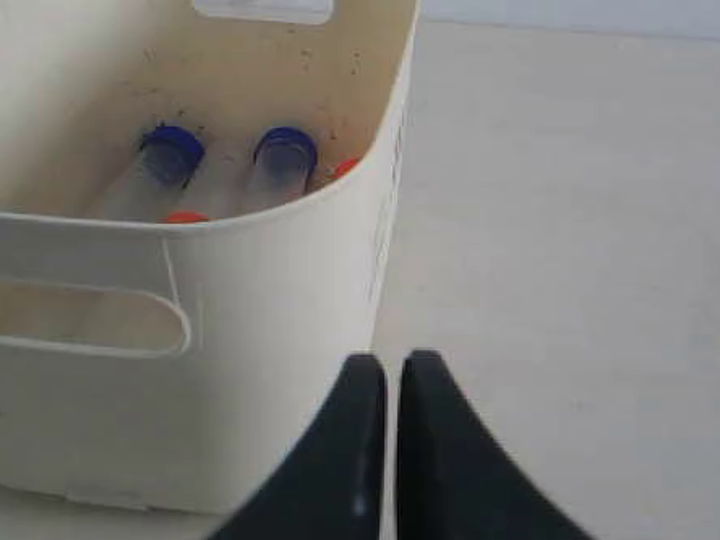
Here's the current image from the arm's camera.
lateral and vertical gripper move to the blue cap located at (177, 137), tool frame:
12.1 cm to the left, then 5.4 cm down
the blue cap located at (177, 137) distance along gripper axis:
33.3 cm
